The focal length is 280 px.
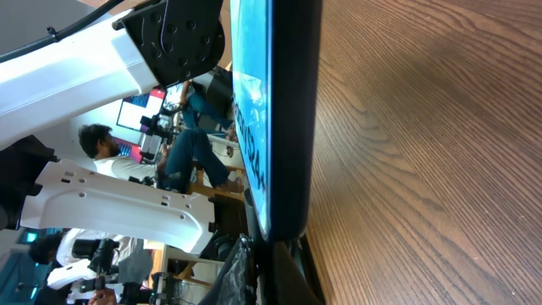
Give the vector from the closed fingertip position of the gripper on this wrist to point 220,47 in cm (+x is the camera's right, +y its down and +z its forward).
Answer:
(-3.6, -11.3, 11.0)

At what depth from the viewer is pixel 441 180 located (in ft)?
0.934

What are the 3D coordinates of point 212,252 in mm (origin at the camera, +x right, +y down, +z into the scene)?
(-72, 130, 354)

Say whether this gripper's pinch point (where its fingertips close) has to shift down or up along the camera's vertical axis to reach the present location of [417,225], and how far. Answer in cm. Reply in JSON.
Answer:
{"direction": "down", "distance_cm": 4.5}

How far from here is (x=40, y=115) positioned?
221mm

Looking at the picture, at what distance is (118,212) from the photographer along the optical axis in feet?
1.016

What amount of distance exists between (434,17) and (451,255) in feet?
0.953

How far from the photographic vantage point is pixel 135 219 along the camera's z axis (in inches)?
12.58

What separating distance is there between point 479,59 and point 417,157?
11.8 cm

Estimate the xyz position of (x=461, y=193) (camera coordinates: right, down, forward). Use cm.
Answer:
(18.7, 4.1, 26.5)

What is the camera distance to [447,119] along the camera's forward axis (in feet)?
0.979

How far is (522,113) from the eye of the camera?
9.44 inches

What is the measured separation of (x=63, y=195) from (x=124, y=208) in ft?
0.197

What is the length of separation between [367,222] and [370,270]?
0.189 feet

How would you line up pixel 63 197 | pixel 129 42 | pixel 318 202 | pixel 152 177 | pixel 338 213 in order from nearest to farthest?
1. pixel 129 42
2. pixel 63 197
3. pixel 338 213
4. pixel 318 202
5. pixel 152 177

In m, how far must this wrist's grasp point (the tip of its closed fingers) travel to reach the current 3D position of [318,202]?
0.373

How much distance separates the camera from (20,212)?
0.258m

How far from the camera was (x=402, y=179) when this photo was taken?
12.86 inches

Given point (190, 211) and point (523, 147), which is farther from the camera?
point (190, 211)

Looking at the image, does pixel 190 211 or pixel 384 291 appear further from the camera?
pixel 190 211

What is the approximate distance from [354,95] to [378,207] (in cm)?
19.5

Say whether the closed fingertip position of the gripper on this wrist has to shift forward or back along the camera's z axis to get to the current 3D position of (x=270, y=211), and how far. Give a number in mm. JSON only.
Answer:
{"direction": "back", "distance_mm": 46}

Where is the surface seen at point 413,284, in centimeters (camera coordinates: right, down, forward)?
(14.9, 13.6, 28.0)

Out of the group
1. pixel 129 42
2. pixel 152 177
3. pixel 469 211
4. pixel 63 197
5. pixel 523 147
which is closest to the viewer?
pixel 129 42

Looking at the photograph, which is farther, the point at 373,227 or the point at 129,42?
the point at 373,227

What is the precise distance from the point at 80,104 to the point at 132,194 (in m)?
0.137

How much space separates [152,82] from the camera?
0.697 ft
